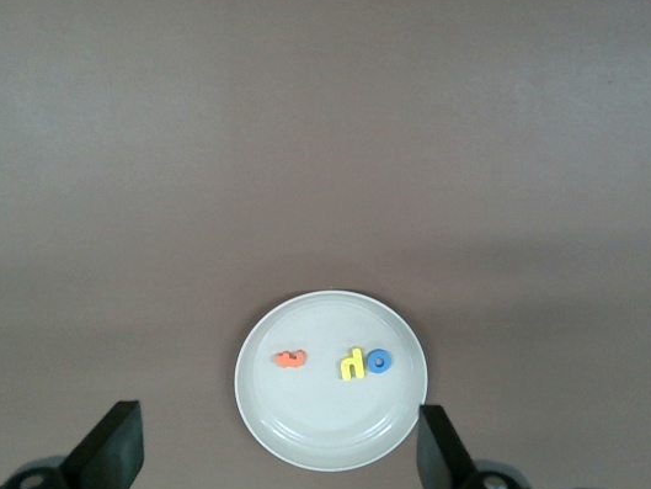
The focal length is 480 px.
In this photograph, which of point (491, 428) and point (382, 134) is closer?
point (382, 134)

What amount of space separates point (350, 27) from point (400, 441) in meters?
0.420

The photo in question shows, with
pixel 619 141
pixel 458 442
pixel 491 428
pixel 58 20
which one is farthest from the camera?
pixel 491 428

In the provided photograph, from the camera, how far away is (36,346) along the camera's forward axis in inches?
19.56

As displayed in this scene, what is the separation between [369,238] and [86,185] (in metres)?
0.291

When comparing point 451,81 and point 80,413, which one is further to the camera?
point 80,413

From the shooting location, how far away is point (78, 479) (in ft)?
0.366

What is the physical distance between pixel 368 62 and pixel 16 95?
0.345 m

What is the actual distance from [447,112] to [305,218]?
175mm

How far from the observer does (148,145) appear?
0.467 m

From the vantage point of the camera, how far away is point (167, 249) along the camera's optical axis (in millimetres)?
484

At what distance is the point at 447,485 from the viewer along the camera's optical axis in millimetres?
117

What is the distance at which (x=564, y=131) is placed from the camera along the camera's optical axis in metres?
0.478

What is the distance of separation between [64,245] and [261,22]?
298mm

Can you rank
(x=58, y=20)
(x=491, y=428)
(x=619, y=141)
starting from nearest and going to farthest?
1. (x=58, y=20)
2. (x=619, y=141)
3. (x=491, y=428)

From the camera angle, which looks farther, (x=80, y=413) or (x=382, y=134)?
(x=80, y=413)

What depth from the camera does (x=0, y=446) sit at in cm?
51.5

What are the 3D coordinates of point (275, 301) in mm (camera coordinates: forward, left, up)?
(498, 53, -59)

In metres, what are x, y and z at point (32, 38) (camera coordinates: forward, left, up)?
(0.447, 0.282, 0.198)

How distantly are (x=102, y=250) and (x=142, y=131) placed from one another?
12.9 centimetres

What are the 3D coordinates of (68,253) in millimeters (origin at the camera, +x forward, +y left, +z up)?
(481, 264, -9)

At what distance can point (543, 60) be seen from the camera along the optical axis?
46.7 cm

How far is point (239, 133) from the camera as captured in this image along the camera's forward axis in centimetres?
46.8
